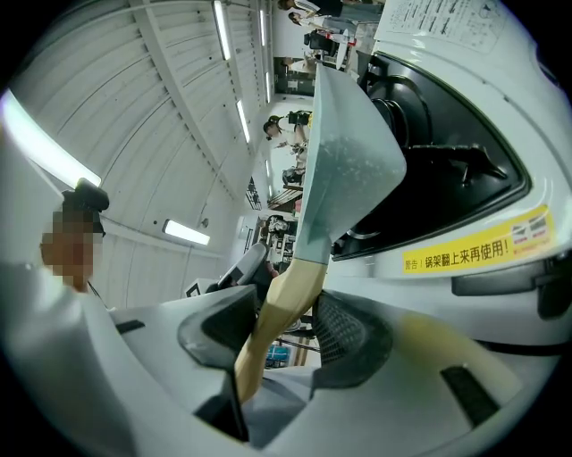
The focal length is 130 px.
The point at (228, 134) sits 3.10 m from the camera.
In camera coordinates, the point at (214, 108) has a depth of 2.23 m.
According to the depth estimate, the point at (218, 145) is 2.84 m from the camera.
